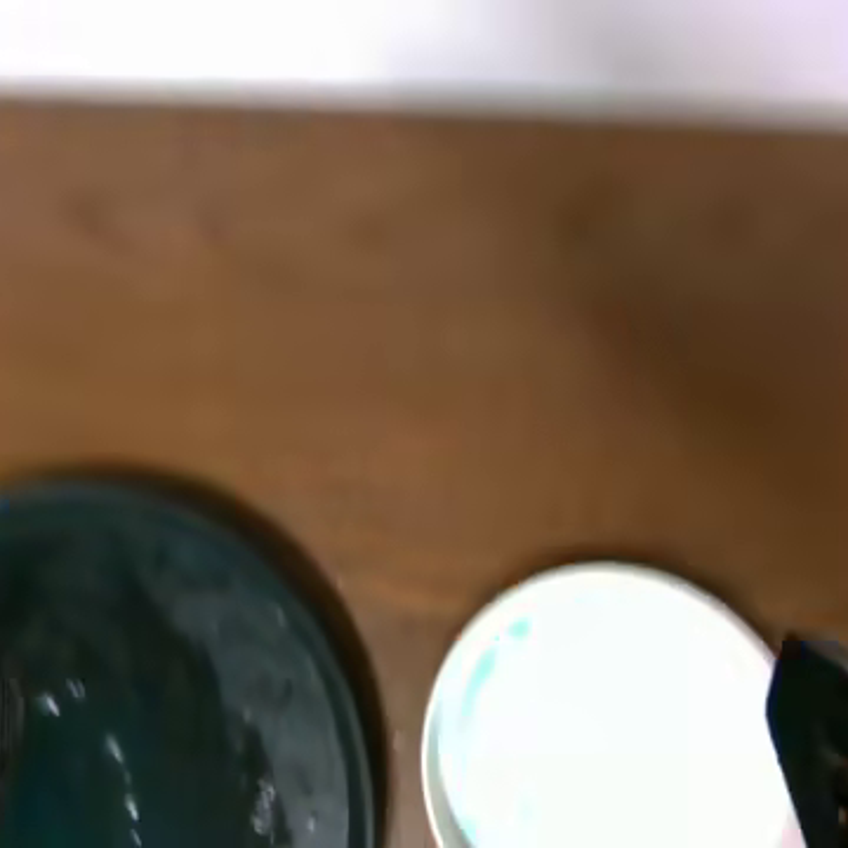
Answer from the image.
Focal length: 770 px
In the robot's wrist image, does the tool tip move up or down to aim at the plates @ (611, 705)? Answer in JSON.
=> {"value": "down"}
